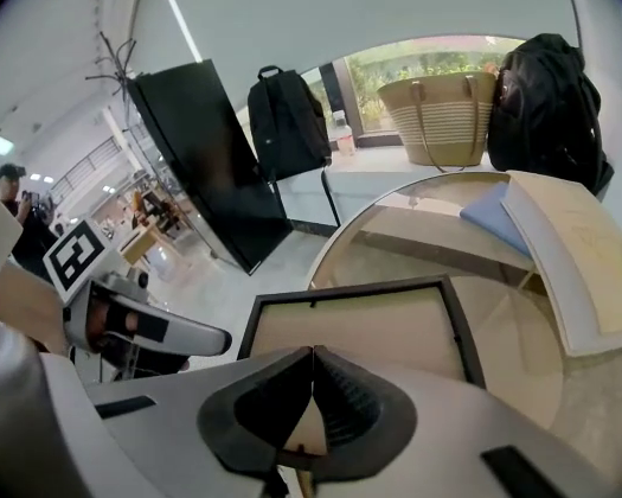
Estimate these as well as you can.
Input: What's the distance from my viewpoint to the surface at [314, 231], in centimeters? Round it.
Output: 108 centimeters.
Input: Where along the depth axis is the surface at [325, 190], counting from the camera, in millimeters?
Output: About 757 millimeters.
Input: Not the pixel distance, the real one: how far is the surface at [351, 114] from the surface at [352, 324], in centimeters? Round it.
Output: 93 centimeters
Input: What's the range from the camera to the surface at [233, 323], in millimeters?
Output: Close to 812 millimeters.
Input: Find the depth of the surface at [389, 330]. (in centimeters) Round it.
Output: The camera is 13 centimeters from the surface at [389, 330].
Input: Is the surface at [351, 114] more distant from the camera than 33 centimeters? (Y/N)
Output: Y
